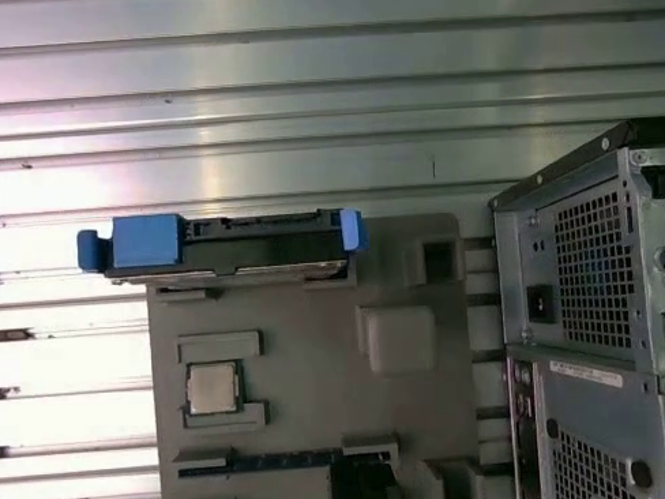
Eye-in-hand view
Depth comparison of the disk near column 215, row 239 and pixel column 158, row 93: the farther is pixel column 158, row 93.
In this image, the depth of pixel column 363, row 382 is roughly 365 millimetres.
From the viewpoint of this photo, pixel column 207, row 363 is 357 millimetres away.
